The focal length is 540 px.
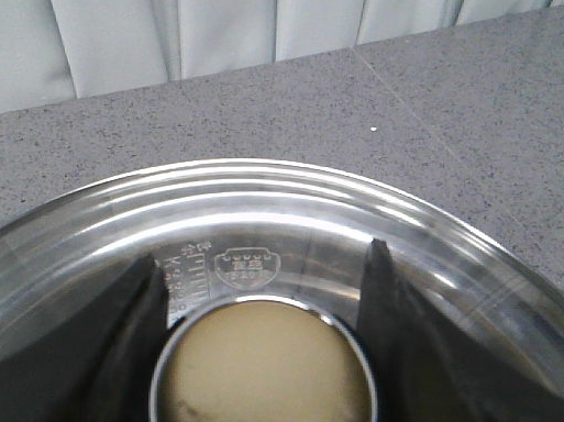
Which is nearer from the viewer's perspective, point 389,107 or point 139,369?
point 139,369

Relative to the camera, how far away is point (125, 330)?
9.2 cm

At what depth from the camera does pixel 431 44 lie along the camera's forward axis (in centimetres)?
56.5

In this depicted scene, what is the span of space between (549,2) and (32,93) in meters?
0.578

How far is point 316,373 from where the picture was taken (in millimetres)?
98

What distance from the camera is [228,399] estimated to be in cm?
9.4

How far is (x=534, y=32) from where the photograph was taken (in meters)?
0.593

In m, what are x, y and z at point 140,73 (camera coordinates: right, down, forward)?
(-0.127, -0.123, 0.475)

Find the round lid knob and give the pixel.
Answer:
[265, 380]

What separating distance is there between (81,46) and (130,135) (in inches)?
3.21

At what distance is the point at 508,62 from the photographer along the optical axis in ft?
1.801

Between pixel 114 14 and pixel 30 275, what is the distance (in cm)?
30.4

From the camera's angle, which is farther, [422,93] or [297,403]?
[422,93]

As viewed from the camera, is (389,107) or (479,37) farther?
(479,37)

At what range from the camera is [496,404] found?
0.239 feet

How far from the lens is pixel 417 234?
20.3 cm

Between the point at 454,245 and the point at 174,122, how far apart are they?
31.1cm

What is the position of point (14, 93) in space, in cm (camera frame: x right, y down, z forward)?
(-22.1, -9.7, 44.2)
